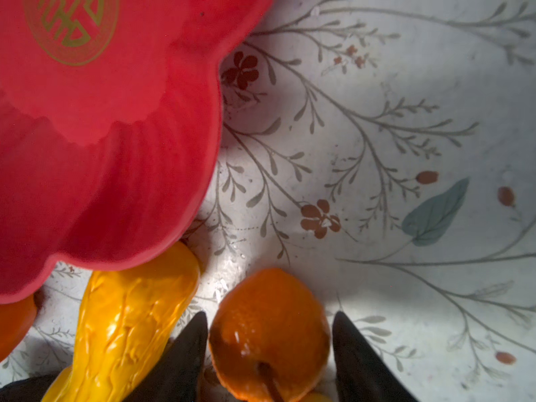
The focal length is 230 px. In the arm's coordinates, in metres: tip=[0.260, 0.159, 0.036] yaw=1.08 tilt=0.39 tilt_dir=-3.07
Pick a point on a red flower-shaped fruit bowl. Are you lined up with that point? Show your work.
Red flower-shaped fruit bowl: at (91, 108)
Where the gripper would land: (268, 324)
Offset right in the picture ~ -0.103 m
Offset up in the picture ~ 0.090 m
Picture right, in the arm's axes = (cos(yaw), sin(yaw)) = (cos(1.08), sin(1.08)) = (0.471, 0.882)
Picture up, in the arm's axes = (-sin(yaw), cos(yaw)) = (-0.882, 0.471)
Move = offset right * picture right + offset up * picture up = -0.103 * (0.471, 0.882) + 0.090 * (-0.882, 0.471) = (-0.128, -0.048) m
Goal = tip + move = (0.260, 0.159) + (-0.128, -0.048) = (0.132, 0.111) m
Distance to move = sqrt((-0.128)**2 + (-0.048)**2) = 0.137 m
Lined up (within 0.02 m)? 0.137 >= 0.02, so no
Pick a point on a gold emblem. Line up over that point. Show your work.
Gold emblem: at (73, 27)
Where the gripper would land: (268, 324)
Offset right in the picture ~ -0.106 m
Offset up in the picture ~ 0.128 m
Picture right, in the arm's axes = (cos(yaw), sin(yaw)) = (cos(1.08), sin(1.08)) = (0.471, 0.882)
Picture up, in the arm's axes = (-sin(yaw), cos(yaw)) = (-0.882, 0.471)
Move = offset right * picture right + offset up * picture up = -0.106 * (0.471, 0.882) + 0.128 * (-0.882, 0.471) = (-0.163, -0.033) m
Goal = tip + move = (0.260, 0.159) + (-0.163, -0.033) = (0.097, 0.126) m
Distance to move = sqrt((-0.163)**2 + (-0.033)**2) = 0.166 m
Lined up before the move (within 0.02 m)? 0.166 >= 0.02, so no
